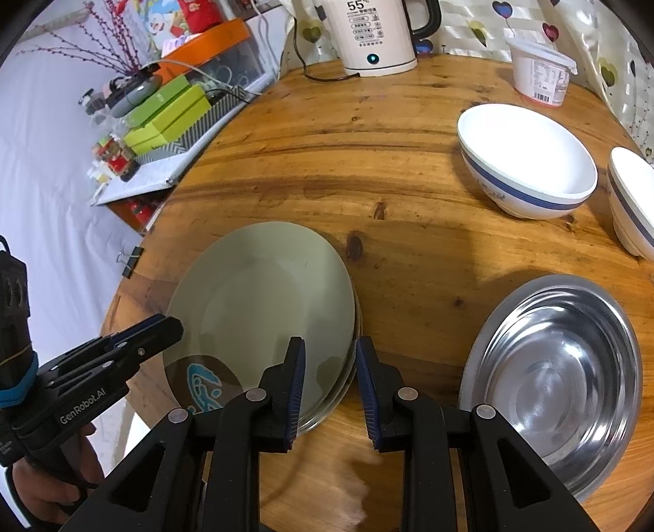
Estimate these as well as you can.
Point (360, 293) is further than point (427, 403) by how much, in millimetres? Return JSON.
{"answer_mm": 108}

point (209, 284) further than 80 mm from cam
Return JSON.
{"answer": true}

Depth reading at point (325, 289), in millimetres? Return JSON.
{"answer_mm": 152}

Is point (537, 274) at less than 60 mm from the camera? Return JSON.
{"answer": false}

